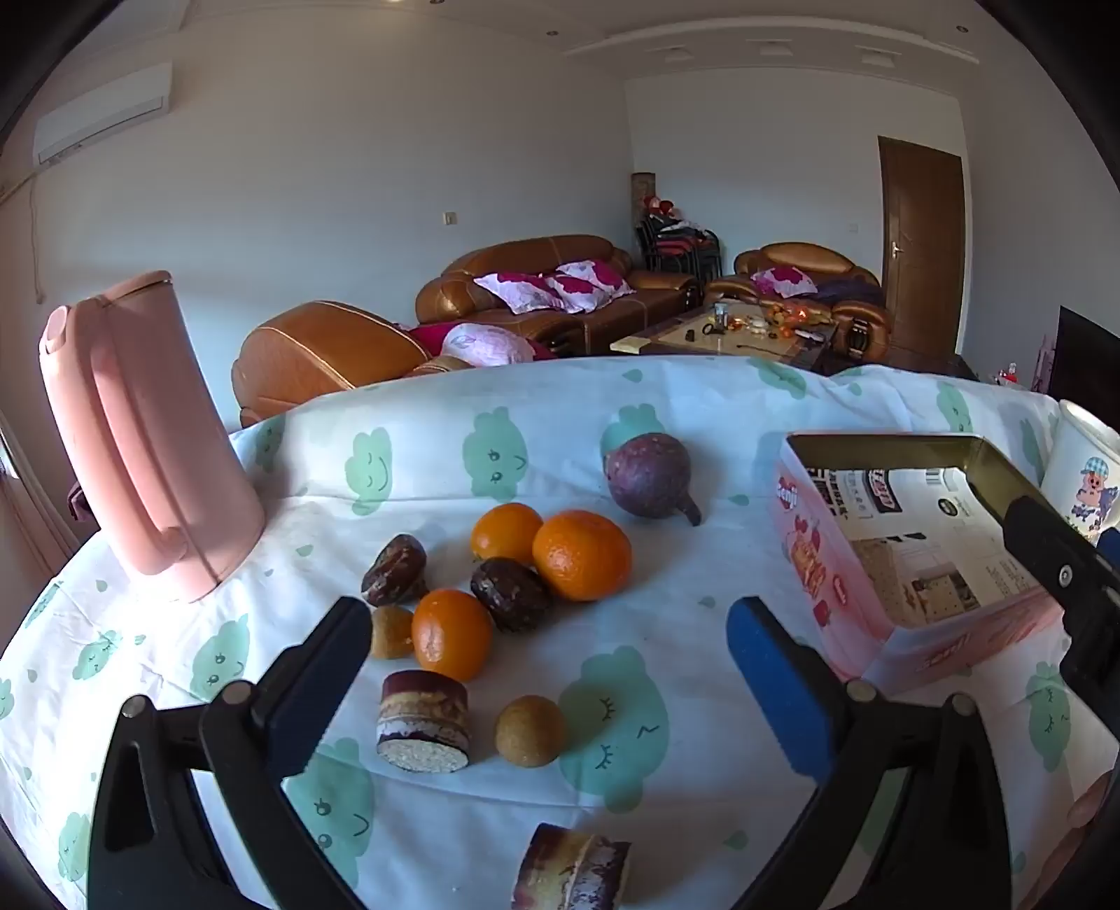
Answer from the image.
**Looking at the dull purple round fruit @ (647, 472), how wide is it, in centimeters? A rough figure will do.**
5 centimeters.

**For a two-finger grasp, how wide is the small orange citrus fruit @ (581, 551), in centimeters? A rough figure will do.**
4 centimeters.

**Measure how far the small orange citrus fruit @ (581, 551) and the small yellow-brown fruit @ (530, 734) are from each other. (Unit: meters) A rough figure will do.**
0.08 meters.

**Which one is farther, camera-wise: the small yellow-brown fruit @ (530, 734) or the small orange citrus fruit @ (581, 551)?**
The small orange citrus fruit.

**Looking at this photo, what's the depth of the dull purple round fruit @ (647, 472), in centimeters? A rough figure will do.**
22 centimeters.

